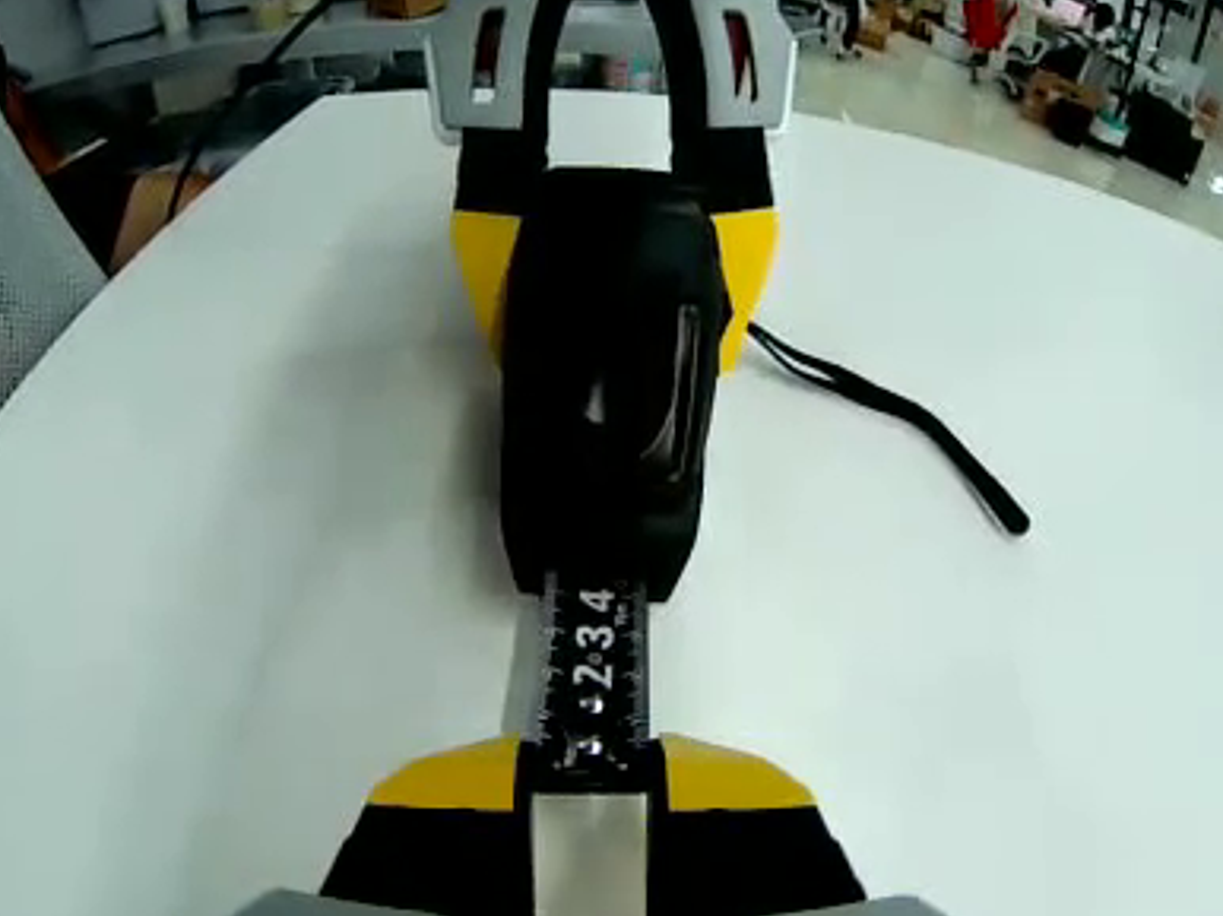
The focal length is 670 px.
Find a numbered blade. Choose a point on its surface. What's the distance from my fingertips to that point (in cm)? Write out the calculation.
Where the fingertips would meet: pixel (617, 738), depth ≈ 12.5 cm
Numbered blade: pixel (594, 733), depth ≈ 12.4 cm
Ahead = object depth − fingertip depth = 12.4 − 12.5 = -0.1 cm
Right of the fingertips ≈ -0.5 cm
Down from the fingertips ≈ -0.2 cm
Total distance = √(ahead² + right² + down²) = √((-0.1)² + (-0.5)² + (-0.2)²) = 0.5 cm
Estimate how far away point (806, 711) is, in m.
0.149
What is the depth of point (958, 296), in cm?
29.1
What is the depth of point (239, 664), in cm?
14.8
